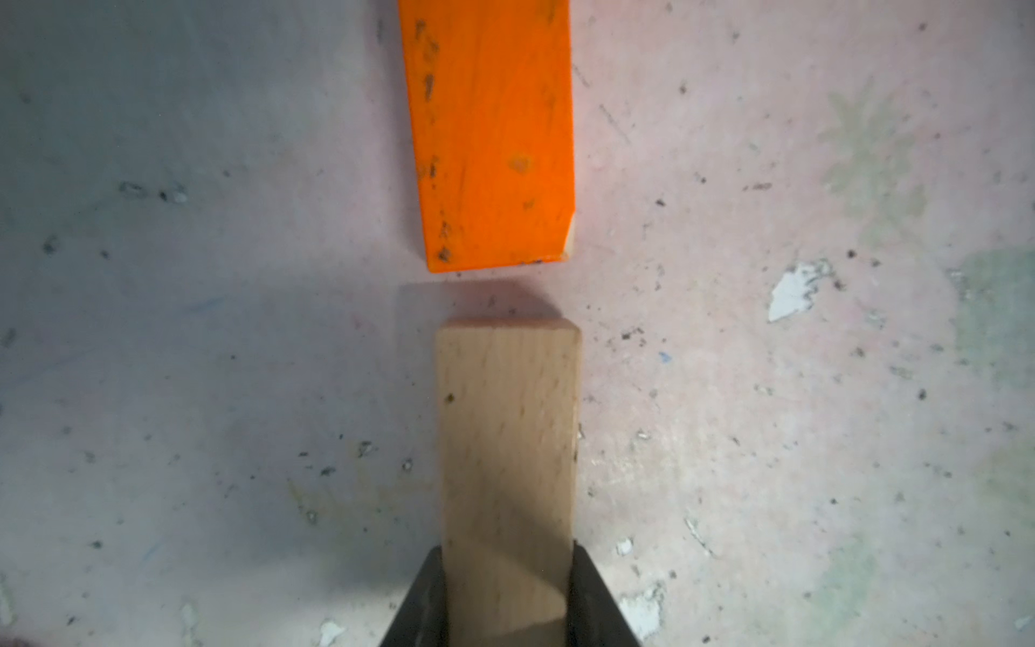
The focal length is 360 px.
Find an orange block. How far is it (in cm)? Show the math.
Location: (487, 52)
Endpoints: (413, 136), (572, 123)
Apparent span = √((572 − 413)² + (136 − 123)²) = 160 px
Physical span ≈ 2.7 cm
Distance from the camera = focal length × physical span / apparent span = 360 × 2.7 / 160 = 6.1 cm
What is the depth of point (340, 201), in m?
0.07
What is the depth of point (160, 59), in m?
0.07
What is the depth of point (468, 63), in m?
0.06
